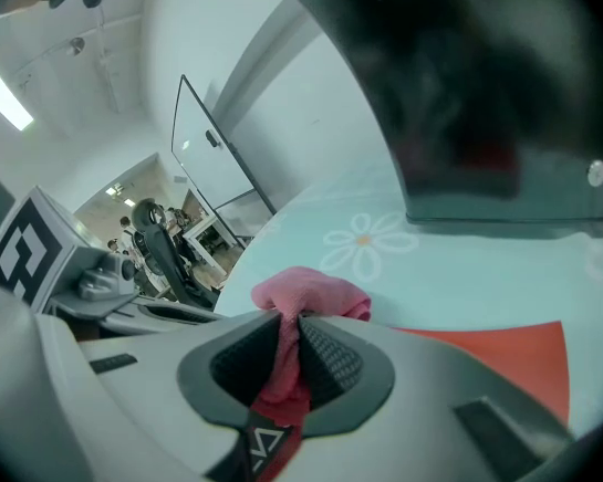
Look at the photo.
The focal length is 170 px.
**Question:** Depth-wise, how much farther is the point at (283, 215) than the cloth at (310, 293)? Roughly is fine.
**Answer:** Relative to the cloth at (310, 293), the point at (283, 215) is further back by 17 inches.

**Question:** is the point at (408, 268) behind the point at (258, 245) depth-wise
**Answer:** No.

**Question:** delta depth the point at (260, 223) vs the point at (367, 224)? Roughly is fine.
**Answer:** The extra depth of the point at (260, 223) over the point at (367, 224) is 66 inches.

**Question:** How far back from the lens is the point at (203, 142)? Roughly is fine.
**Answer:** The range from the camera to the point at (203, 142) is 37 inches.

